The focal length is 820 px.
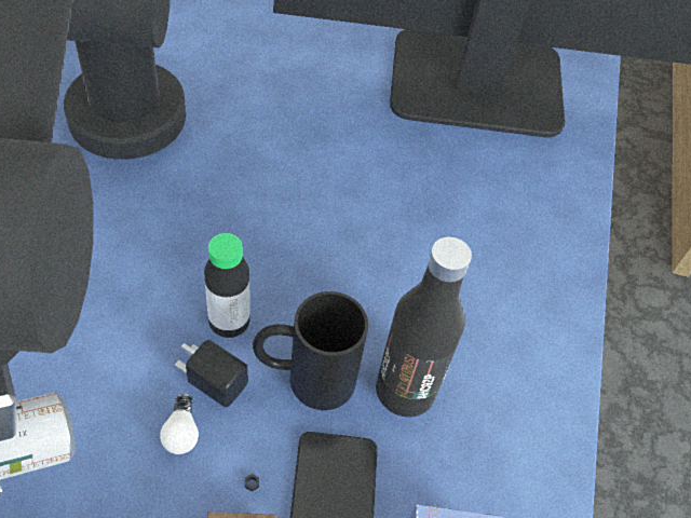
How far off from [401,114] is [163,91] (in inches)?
11.49

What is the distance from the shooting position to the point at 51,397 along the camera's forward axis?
1.978ft

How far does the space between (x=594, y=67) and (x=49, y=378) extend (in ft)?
2.612

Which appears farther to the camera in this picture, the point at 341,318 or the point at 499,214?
the point at 499,214

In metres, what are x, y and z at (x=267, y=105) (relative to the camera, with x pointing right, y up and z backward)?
(-0.098, 0.193, -1.018)

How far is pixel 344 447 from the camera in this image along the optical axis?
759 millimetres

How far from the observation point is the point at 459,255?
0.620 meters

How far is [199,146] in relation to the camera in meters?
0.969

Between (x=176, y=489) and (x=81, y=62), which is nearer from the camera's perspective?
(x=176, y=489)

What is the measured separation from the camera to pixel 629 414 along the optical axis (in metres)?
1.750

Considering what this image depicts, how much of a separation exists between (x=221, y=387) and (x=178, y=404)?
0.148 ft

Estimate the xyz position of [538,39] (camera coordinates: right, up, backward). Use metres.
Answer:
(0.234, 0.267, -1.004)

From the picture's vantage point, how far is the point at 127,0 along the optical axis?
78.7 centimetres

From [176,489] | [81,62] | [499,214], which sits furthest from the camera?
[499,214]

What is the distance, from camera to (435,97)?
1037 mm

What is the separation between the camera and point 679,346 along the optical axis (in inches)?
73.19

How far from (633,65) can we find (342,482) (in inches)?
79.22
